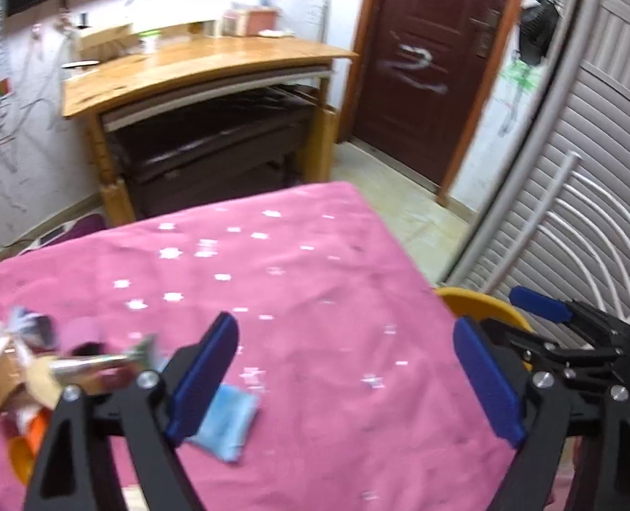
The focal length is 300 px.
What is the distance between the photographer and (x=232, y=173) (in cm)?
115.2

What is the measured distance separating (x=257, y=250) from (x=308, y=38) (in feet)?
6.282

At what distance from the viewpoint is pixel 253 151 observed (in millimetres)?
1169

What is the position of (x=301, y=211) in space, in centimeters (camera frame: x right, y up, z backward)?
(-1.5, 4.8, -32.8)

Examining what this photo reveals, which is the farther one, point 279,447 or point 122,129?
point 122,129

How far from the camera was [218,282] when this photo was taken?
25.7 cm

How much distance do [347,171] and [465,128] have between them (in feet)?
2.447

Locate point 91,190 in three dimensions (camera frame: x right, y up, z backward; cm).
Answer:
(-118.6, 32.0, -124.3)

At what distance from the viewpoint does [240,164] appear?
115.4cm

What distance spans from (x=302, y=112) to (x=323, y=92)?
142 mm

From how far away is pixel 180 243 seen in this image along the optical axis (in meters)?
0.279

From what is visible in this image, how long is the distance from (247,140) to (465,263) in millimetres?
954

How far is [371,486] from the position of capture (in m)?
0.156

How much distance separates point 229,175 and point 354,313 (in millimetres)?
1036

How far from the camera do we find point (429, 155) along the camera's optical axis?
162.6 cm

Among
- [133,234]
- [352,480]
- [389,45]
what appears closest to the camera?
[352,480]

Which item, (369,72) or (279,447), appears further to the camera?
(369,72)

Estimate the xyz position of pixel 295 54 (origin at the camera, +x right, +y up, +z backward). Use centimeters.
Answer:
(-8.9, 74.0, -94.4)

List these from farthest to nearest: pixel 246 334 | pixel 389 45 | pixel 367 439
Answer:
pixel 389 45 > pixel 246 334 > pixel 367 439

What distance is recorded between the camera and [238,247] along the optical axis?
286mm

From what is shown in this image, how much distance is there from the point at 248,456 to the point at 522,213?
943 millimetres

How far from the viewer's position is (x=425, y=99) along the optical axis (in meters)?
1.456

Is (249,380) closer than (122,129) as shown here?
Yes
